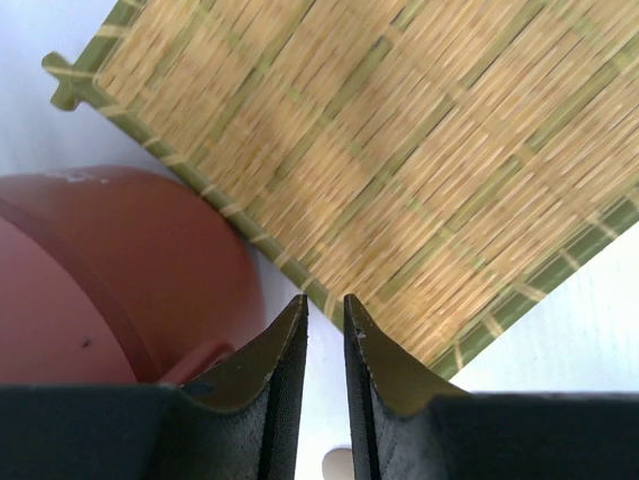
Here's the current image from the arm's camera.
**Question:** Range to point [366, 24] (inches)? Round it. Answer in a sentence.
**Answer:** The range from the camera to point [366, 24] is 7 inches.

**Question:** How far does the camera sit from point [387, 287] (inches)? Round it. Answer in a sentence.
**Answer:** Point [387, 287] has a depth from the camera of 7 inches.

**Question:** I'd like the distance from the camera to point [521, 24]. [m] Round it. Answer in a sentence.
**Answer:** Relative to the camera, point [521, 24] sits at a depth of 0.15 meters.

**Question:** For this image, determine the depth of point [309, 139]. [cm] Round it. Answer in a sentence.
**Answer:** Point [309, 139] is at a depth of 19 centimeters.

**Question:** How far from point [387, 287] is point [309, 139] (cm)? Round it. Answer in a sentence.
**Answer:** The actual distance between point [309, 139] and point [387, 287] is close to 7 centimeters.

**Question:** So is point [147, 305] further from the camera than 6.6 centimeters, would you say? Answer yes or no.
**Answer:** yes

